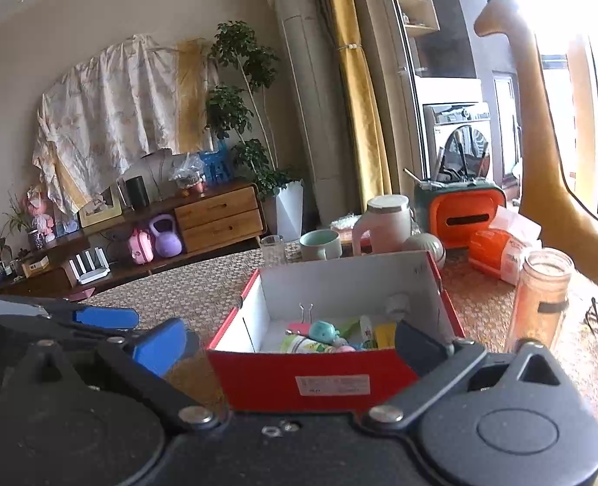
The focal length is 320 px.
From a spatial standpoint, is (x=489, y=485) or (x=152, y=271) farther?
(x=152, y=271)

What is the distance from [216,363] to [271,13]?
2171 mm

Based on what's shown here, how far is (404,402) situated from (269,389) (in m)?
0.311

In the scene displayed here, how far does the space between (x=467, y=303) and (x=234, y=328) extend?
0.371 meters

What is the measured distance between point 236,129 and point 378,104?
35.11 inches

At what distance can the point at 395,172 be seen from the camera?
1.828m

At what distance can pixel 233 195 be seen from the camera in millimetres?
1886

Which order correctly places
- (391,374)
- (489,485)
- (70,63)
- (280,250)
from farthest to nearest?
(70,63), (280,250), (391,374), (489,485)

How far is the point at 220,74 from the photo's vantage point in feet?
5.998

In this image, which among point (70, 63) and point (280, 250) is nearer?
point (280, 250)

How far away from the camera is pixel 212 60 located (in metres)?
1.783

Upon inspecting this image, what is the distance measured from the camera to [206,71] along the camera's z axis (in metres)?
1.804

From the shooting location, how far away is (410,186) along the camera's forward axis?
72.38 inches

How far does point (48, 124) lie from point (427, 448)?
2.372 m

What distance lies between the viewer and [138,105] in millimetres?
1708

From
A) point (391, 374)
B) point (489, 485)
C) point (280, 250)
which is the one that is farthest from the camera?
point (280, 250)

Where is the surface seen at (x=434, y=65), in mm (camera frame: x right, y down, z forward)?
(868, -1131, 1704)

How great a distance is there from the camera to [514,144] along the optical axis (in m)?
2.154

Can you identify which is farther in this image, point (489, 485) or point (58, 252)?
point (58, 252)

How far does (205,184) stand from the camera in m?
2.007

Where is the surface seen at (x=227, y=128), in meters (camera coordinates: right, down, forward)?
(-0.443, -0.715, 1.900)

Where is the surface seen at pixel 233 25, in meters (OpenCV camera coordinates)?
(-0.375, -1.275, 1.556)

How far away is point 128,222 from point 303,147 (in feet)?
4.002
